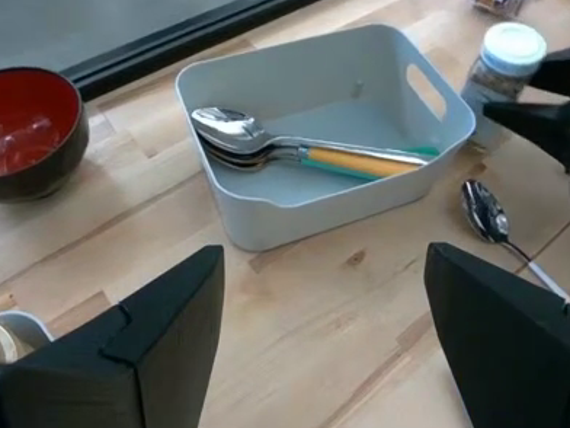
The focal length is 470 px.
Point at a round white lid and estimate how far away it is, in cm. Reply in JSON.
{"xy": [514, 53], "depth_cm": 34.3}
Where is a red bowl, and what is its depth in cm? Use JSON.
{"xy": [3, 134], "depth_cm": 37.2}
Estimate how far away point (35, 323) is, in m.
0.241
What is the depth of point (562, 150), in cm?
34.9
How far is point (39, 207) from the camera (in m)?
0.376
